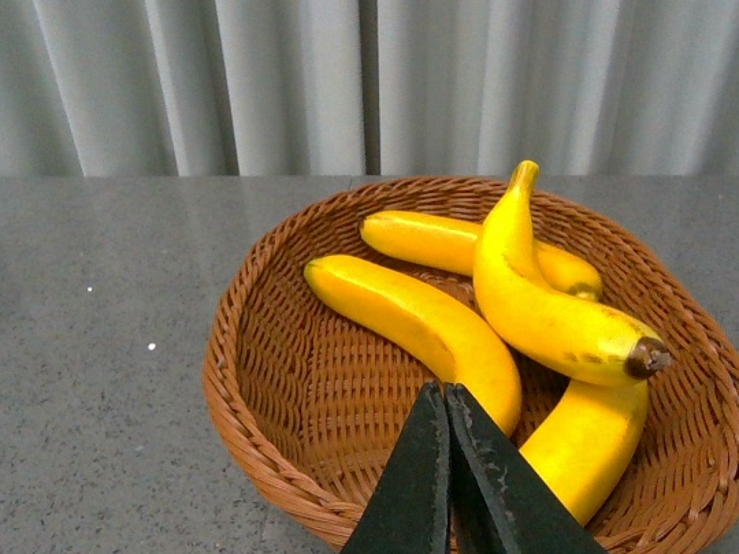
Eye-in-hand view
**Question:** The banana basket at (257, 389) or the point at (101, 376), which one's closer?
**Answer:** The banana basket at (257, 389).

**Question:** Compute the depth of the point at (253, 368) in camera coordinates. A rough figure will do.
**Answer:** Around 281mm.

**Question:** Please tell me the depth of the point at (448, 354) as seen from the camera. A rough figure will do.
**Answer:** Around 301mm.

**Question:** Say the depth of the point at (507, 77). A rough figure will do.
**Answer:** Around 593mm.

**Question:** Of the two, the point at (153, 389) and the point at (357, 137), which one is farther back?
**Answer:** The point at (357, 137).

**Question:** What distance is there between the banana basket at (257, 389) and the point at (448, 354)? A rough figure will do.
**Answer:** Around 104mm.

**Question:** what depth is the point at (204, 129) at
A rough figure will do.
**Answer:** Around 635mm.

